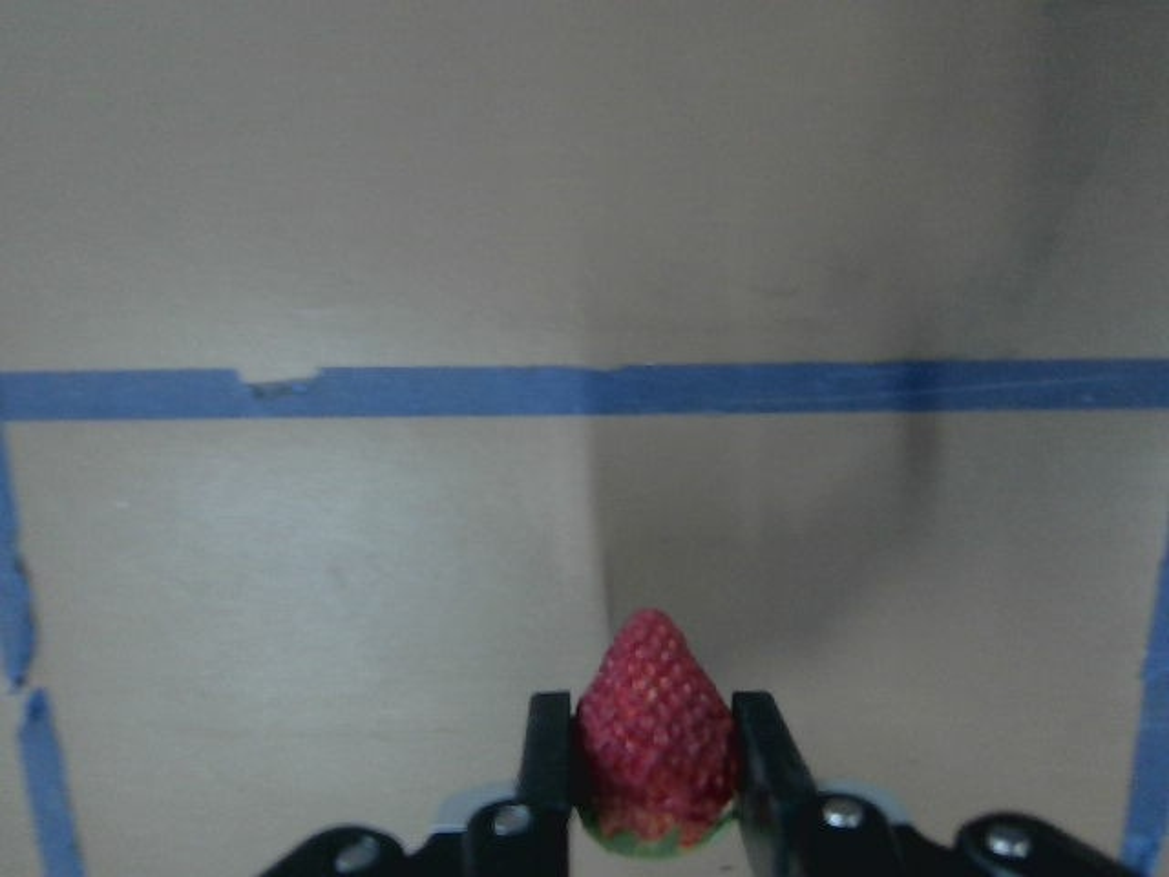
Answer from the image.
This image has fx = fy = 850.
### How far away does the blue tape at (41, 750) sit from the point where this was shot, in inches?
The distance between the lens and the blue tape at (41, 750) is 7.3 inches.

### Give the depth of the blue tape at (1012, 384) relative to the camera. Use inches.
The camera is separated from the blue tape at (1012, 384) by 6.5 inches.

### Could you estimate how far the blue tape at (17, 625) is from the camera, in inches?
Seen from the camera, the blue tape at (17, 625) lies at a depth of 7.1 inches.

